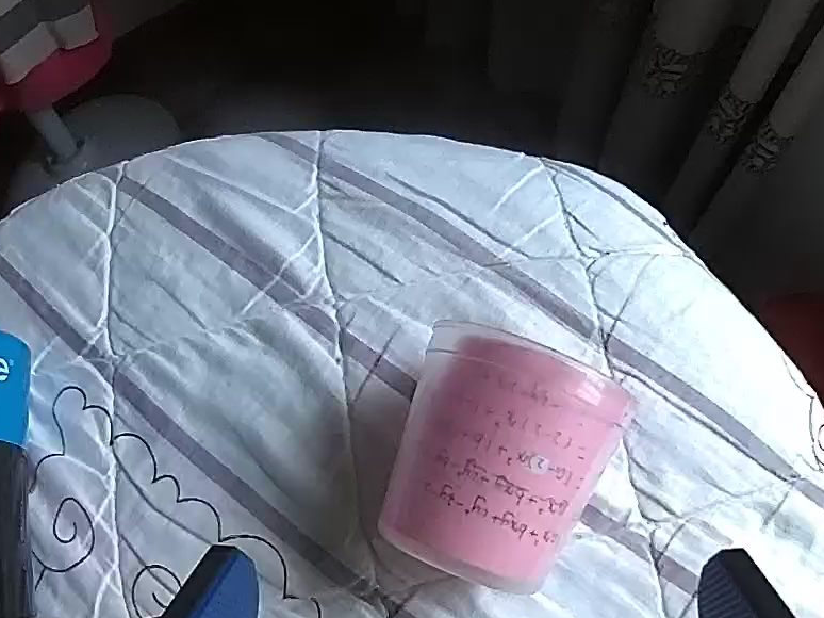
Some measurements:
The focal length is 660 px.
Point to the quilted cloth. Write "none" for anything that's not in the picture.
(296,254)

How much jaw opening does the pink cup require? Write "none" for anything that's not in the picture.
Close to 2.3 inches.

